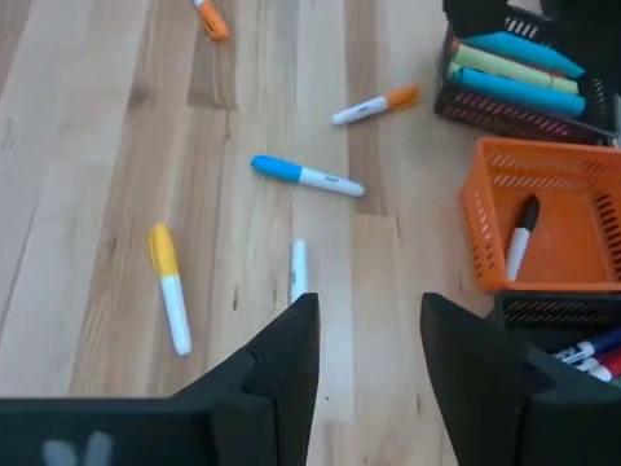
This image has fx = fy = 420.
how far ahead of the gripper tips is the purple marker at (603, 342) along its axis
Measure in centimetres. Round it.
16
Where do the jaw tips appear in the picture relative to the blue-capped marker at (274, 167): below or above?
below
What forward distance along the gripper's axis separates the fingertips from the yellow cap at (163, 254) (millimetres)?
160
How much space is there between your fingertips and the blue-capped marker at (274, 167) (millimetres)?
221
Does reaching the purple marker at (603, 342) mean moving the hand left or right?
right
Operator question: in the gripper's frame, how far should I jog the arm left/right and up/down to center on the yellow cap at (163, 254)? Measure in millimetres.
left: 121 / down: 54
